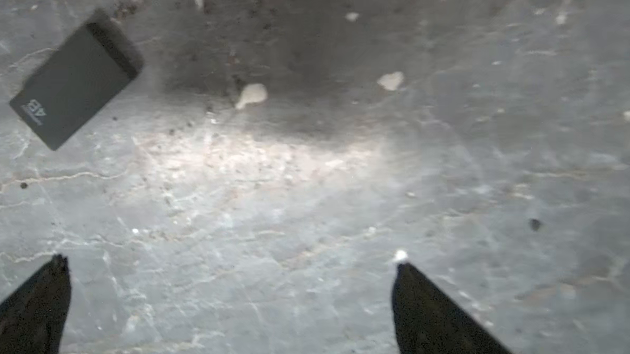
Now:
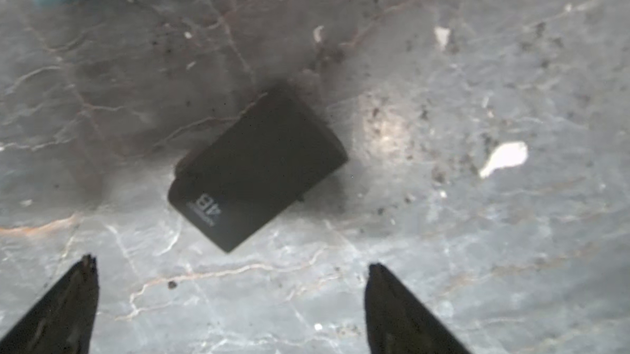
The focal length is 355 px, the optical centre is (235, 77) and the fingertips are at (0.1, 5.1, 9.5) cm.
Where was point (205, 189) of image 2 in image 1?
[34, 96]
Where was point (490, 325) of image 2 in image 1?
[261, 237]
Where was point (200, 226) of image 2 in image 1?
[31, 126]
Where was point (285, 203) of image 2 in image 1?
[93, 112]
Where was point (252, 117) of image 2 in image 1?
[69, 46]
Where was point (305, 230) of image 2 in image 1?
[119, 144]
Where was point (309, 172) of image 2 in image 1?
[108, 90]
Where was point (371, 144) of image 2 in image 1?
[160, 78]
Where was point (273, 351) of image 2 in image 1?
[102, 252]
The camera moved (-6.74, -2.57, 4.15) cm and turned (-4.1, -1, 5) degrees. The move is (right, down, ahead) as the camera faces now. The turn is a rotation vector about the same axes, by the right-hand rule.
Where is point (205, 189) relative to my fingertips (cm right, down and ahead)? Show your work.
In image 1: (34, 96)
Lens distortion: small
Without the rotation = (34, 96) rotated by (4.1, 1, -5) degrees = (44, 88)
Parallax in x = 44 - 205 = -161 px
Pixels from centre = 44 - 235 = -191 px
Depth = (focal length * move right - pixels from centre * move ahead) / parallax = (355 * (-6.74) - (-191) * 4.15) / (-161) = (-2392.7 - (-792.65)) / (-161) = -1600.05 / (-161) = 9.9 cm
Right of the camera ≈ -0.9 cm
Down from the camera ≈ 2.9 cm
From the fingertips = (right, down, depth) - fingertips = (-0.9, 2.9, 9.9) - (0.1, 5.1, 9.5) = (-1.0, -2.2, 0.4) cm
Would the fingertips close on that exact spot? maybe
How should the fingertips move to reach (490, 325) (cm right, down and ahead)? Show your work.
In image 1: (261, 237)
Lens distortion: small
Without the rotation = (261, 237) rotated by (4.1, 1, -5) degrees = (279, 205)
Parallax in x = 279 - 490 = -211 px
Pixels from centre = 279 - 235 = 44 px
Depth = (focal length * move right - pixels from centre * move ahead) / parallax = (355 * (-6.74) - 44 * 4.15) / (-211) = (-2392.7 - 182.6) / (-211) = -2575.3 / (-211) = 12.2 cm
Right of the camera ≈ 8.8 cm
Down from the camera ≈ 8.0 cm
From the fingertips = (right, down, depth) - fingertips = (8.8, 8.0, 12.2) - (0.1, 5.1, 9.5) = (8.7, 2.9, 2.7) cm
Would the fingertips close on that exact spot? no
